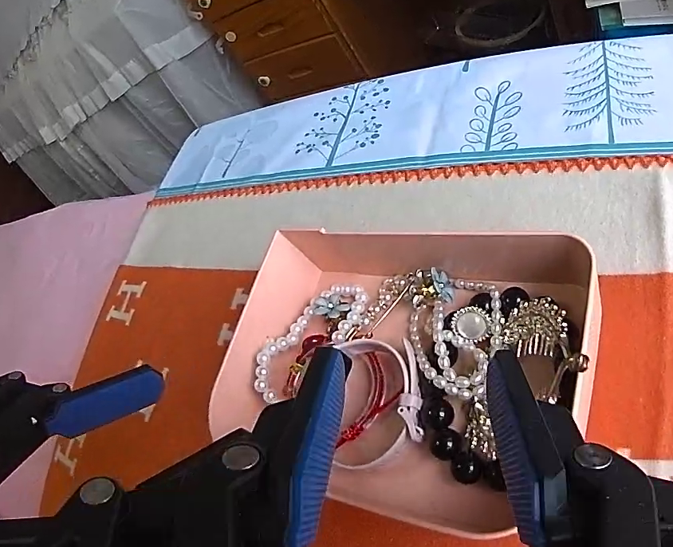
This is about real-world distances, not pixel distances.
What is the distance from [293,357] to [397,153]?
16.0cm

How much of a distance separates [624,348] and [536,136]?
0.151 m

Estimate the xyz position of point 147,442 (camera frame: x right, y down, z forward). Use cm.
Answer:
(-14.0, 12.3, 32.4)

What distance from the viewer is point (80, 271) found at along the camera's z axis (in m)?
0.813

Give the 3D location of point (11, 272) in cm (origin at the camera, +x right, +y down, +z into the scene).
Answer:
(-85.3, 1.0, 107.1)

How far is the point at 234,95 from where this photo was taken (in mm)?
1363

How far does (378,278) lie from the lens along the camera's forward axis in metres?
0.286

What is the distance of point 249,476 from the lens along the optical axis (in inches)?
3.03

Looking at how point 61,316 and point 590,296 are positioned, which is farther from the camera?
point 61,316

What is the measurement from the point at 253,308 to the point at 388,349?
0.263ft

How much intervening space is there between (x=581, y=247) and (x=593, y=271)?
15 mm

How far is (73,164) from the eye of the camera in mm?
1738

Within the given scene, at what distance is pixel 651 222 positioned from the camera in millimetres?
210

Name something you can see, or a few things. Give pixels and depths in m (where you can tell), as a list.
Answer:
- pink tray (433, 251): 0.237 m
- black bead strand (448, 434)
- red bracelet (377, 394)

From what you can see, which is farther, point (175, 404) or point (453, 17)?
point (453, 17)

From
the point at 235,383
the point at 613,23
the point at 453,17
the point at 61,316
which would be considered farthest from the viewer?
the point at 453,17

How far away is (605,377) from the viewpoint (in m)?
0.191

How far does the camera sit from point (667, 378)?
174 mm
